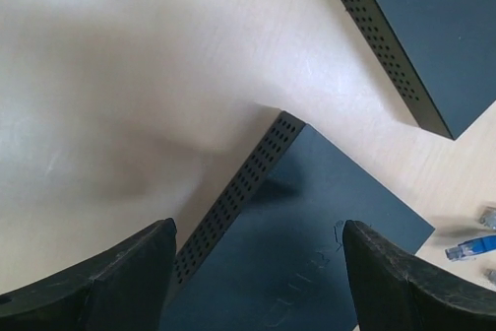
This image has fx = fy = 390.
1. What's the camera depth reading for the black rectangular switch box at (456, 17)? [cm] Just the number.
15.6
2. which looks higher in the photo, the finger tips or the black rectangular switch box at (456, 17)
the black rectangular switch box at (456, 17)
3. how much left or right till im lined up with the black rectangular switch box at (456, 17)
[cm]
right by 8.0
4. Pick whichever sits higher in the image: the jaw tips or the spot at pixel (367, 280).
the jaw tips
